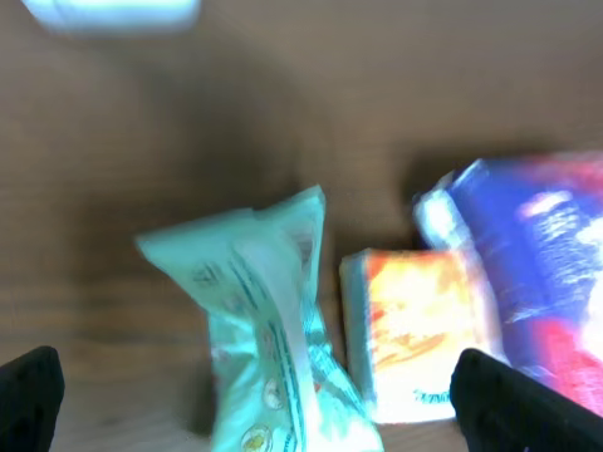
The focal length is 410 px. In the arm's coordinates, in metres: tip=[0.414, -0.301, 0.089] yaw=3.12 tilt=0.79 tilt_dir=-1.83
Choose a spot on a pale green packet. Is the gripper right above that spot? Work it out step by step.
Pale green packet: pixel (239, 256)
Going straight down, the gripper lands at: (203, 362)
Error right in the picture: about 0.006 m
Error up in the picture: about 0.039 m
Picture right, in the arm's axes = (cos(yaw), sin(yaw)) = (cos(3.12), sin(3.12)) = (-1.000, 0.022)
Picture up, in the arm's axes = (-sin(yaw), cos(yaw)) = (-0.022, -1.000)
Move = error right * picture right + error up * picture up = 0.006 * (-1.000, 0.022) + 0.039 * (-0.022, -1.000) = (-0.007, -0.039) m
New position = tip + move = (0.414, -0.301) + (-0.007, -0.039) = (0.407, -0.340) m
Length of the move = sqrt((-0.007)^2 + (-0.039)^2) = 0.040 m
Lined up (within 0.02 m)? 0.040 >= 0.02, so no
